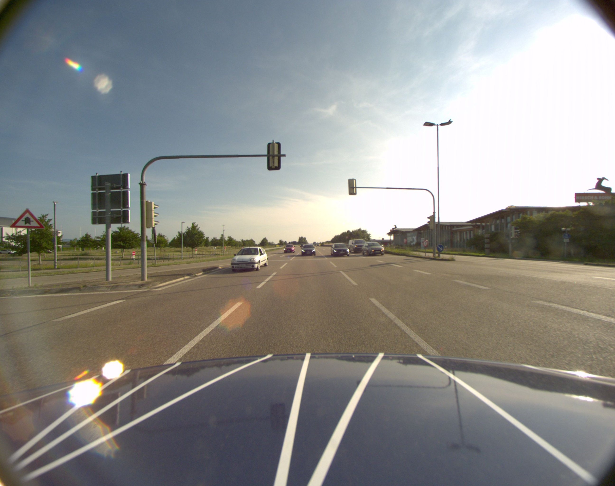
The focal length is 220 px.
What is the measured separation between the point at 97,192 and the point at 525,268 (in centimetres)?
2216

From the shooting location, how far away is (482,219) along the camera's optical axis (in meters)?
47.2

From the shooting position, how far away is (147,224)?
925 cm

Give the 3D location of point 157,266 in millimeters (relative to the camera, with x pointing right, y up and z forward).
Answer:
(-12602, -1766, 18034)

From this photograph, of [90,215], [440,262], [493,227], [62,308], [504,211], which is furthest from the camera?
[493,227]

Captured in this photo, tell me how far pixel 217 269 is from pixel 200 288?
6.08 meters

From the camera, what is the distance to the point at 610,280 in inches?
333

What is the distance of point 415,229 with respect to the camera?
251 feet

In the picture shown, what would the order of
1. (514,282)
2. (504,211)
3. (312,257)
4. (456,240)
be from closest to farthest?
(514,282) → (312,257) → (504,211) → (456,240)

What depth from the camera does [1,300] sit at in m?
7.53

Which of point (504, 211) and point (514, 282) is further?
point (504, 211)

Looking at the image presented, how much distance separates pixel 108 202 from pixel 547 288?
16707 millimetres

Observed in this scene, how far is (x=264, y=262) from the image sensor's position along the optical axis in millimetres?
14472

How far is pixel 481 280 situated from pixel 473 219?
5072 centimetres

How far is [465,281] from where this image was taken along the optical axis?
8.38 meters

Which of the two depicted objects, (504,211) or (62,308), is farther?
(504,211)

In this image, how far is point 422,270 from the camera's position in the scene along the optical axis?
38.2ft

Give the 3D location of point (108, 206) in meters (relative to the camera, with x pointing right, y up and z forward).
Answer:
(-8.72, 1.71, 9.42)

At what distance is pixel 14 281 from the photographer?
468 inches

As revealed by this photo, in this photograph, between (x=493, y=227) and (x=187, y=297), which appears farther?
(x=493, y=227)

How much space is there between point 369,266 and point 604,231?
85.6ft

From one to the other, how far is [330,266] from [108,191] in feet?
39.8

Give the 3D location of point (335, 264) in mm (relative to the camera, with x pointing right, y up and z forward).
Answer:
(1942, -1424, 15698)
